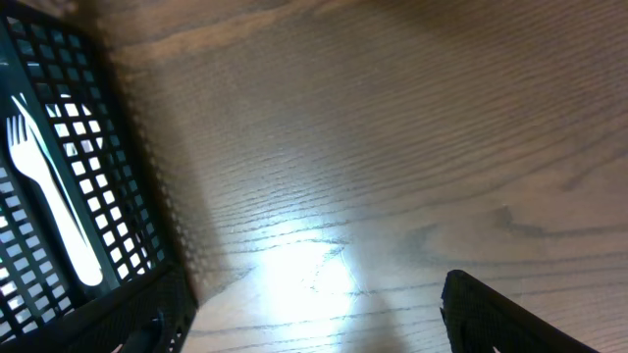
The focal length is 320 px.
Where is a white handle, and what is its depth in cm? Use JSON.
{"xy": [83, 260], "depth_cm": 28.2}
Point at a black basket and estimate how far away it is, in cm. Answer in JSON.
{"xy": [55, 74], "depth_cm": 19.7}
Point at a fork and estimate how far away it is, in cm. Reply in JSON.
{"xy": [26, 157], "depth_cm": 26.0}
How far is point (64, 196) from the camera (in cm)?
27.1
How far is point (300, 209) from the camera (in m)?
0.266
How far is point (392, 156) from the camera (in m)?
0.249
